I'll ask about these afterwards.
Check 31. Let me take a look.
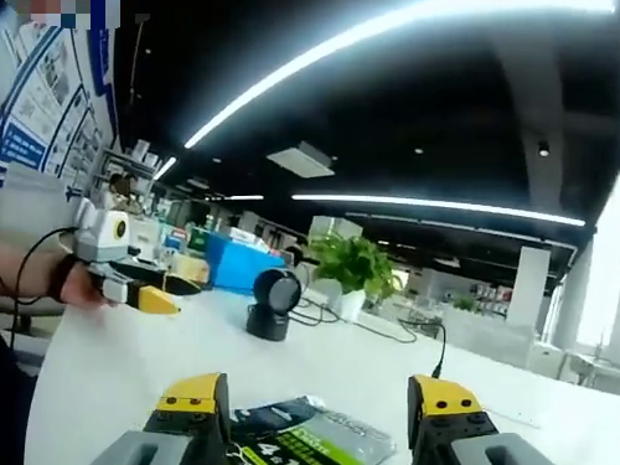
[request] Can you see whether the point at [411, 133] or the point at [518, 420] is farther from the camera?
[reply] the point at [411, 133]
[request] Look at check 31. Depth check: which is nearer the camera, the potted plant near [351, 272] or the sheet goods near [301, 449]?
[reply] the sheet goods
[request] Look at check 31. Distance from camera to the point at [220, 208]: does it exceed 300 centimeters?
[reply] yes
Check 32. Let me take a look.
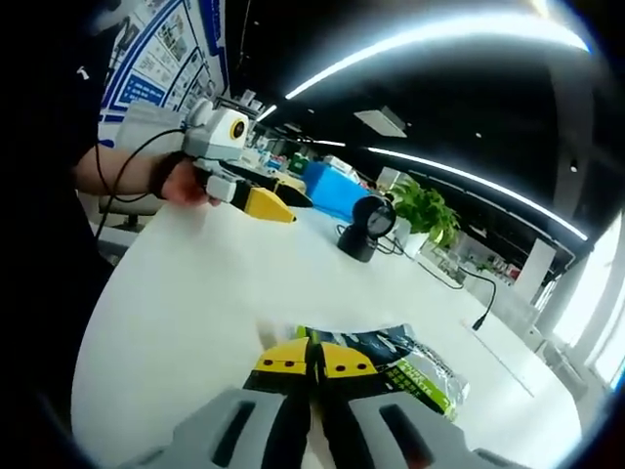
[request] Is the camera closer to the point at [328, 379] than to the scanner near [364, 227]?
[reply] yes
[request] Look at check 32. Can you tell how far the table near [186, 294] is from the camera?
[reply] roughly 12.7 centimeters
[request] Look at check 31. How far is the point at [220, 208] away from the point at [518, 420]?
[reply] roughly 650.0 centimeters
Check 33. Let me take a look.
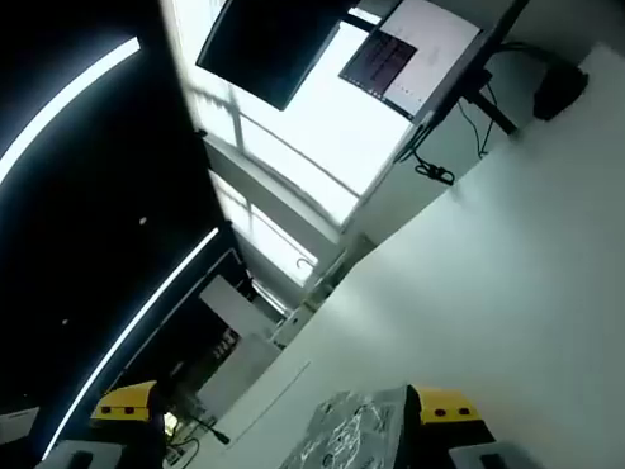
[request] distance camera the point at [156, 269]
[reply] roughly 340.1 centimeters
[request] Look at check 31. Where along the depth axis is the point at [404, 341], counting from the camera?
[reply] roughly 76.5 centimeters
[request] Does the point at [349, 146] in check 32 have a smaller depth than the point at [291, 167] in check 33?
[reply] no
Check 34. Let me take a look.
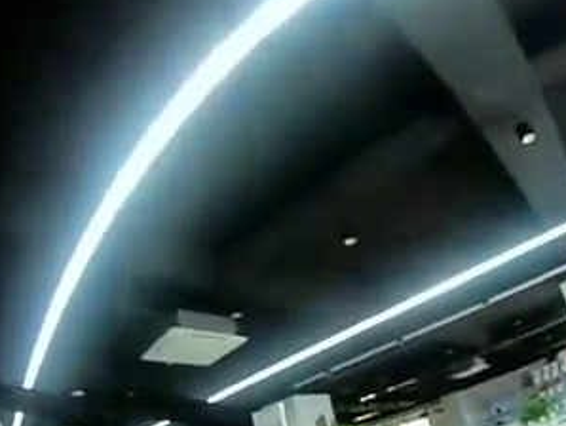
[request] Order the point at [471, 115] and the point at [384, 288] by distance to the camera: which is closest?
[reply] the point at [471, 115]
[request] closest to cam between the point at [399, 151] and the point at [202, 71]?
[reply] the point at [202, 71]
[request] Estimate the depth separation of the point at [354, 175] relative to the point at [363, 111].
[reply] roughly 39.2 centimeters
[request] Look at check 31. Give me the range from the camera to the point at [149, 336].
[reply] roughly 28.8 centimeters
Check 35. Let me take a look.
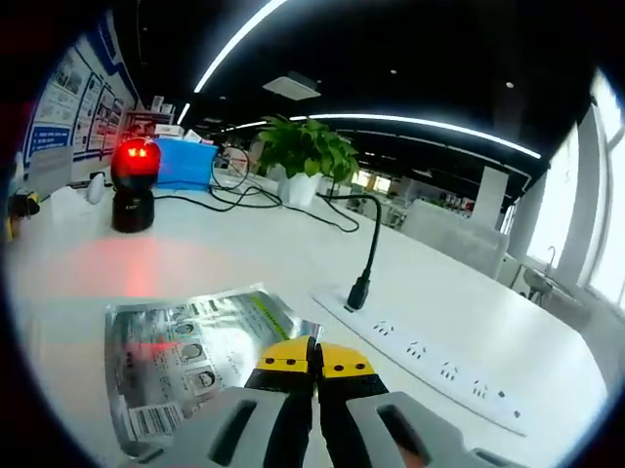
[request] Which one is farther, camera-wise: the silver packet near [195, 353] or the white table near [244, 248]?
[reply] the white table
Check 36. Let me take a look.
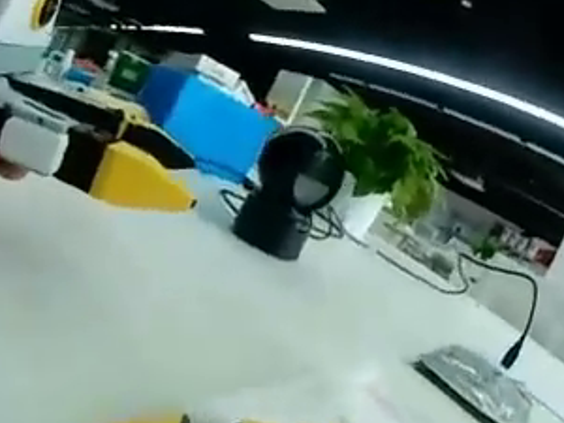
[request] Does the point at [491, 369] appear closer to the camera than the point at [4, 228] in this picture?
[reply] no
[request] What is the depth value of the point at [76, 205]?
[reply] roughly 27.3 centimeters
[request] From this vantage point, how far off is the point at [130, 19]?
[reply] roughly 545.6 centimeters
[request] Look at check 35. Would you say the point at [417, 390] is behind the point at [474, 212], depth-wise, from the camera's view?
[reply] no
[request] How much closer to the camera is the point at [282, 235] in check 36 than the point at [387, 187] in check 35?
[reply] 456.7 centimeters
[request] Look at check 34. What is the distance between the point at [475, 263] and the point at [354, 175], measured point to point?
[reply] roughly 178.9 centimeters
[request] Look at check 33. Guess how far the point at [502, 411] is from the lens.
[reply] roughly 7.4 centimeters
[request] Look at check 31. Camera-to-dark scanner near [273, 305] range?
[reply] roughly 46.2 centimeters
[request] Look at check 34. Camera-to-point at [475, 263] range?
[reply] roughly 362.4 centimeters
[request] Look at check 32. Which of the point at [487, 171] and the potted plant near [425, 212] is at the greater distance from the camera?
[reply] the point at [487, 171]
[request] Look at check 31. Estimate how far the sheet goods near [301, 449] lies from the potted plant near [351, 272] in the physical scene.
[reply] roughly 78.5 centimeters
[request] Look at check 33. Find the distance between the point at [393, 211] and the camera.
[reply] roughly 161.9 centimeters
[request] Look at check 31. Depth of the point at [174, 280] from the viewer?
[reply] roughly 31.7 centimeters
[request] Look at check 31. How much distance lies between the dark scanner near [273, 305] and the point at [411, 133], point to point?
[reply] roughly 306.1 centimeters
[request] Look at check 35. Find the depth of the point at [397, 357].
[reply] roughly 15.6 centimeters
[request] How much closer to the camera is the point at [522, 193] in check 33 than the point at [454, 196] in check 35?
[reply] 422.3 centimeters
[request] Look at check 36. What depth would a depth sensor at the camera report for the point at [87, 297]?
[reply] roughly 17.0 centimeters
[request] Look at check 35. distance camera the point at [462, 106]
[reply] roughly 210.0 centimeters
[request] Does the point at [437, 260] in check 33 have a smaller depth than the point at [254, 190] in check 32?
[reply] no
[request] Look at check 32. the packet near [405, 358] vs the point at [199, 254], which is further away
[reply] the point at [199, 254]
